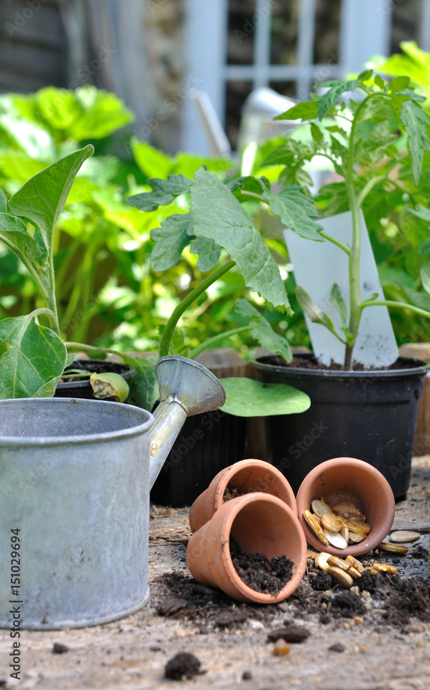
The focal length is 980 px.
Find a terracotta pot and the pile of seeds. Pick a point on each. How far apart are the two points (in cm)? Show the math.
Terracotta pot: pixel (251, 537), depth ≈ 49.7 cm
Pile of seeds: pixel (349, 568), depth ≈ 49.7 cm
Gap across the image ≈ 5.2 cm
Depth gap = 49.7 - 49.7 = 0.0 cm
Total distance = √(gap across the image² + depth gap²) = √(5.2² + 0.0²) = 5.2 cm
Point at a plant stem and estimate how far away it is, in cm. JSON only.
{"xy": [354, 244], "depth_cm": 62.1}
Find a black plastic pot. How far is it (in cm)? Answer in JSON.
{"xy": [199, 457], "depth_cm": 60.8}
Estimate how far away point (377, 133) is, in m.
0.625
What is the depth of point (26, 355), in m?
0.537
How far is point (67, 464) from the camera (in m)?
0.444
